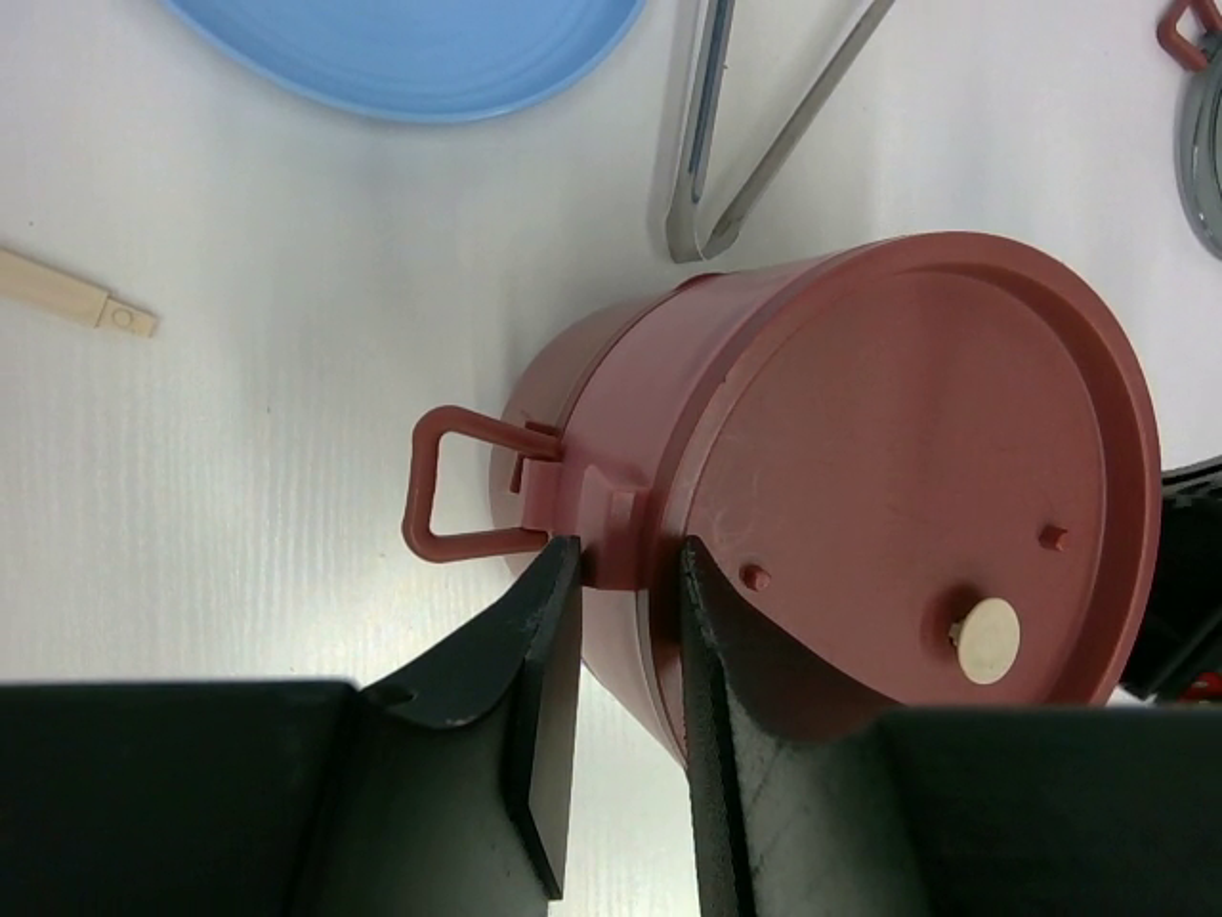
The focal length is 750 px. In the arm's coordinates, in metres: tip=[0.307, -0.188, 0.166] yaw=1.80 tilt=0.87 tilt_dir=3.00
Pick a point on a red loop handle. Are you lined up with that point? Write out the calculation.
Red loop handle: pixel (531, 444)
Going straight down, the gripper lands at: (625, 555)
Error right in the image ≈ -0.008 m
Error up in the image ≈ 0.021 m
Image right, in the arm's axes = (cos(yaw), sin(yaw)) = (cos(1.80), sin(1.80)) = (-0.227, 0.974)
Image up, in the arm's axes = (-sin(yaw), cos(yaw)) = (-0.974, -0.227)
Move = error right × image right + error up × image up = -0.008 × (-0.227, 0.974) + 0.021 × (-0.974, -0.227) = (-0.019, -0.013) m
Target = tip + move = (0.307, -0.188) + (-0.019, -0.013) = (0.288, -0.201) m
Length of the move = √((-0.019)² + (-0.013)²) = 0.023 m
Lined up (within 0.02 m)? 0.023 ≥ 0.02, so no
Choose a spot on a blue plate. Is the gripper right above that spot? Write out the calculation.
Blue plate: pixel (443, 62)
Going straight down, the gripper lands at: (625, 555)
Error right in the image ≈ -0.011 m
Error up in the image ≈ 0.152 m
Image right, in the arm's axes = (cos(yaw), sin(yaw)) = (cos(1.80), sin(1.80)) = (-0.227, 0.974)
Image up, in the arm's axes = (-sin(yaw), cos(yaw)) = (-0.974, -0.227)
Move = error right × image right + error up × image up = -0.011 × (-0.227, 0.974) + 0.152 × (-0.974, -0.227) = (-0.146, -0.045) m
Target = tip + move = (0.307, -0.188) + (-0.146, -0.045) = (0.161, -0.233) m
Length of the move = √((-0.146)² + (-0.045)²) = 0.153 m
Lined up (within 0.02 m)? 0.153 ≥ 0.02, so no
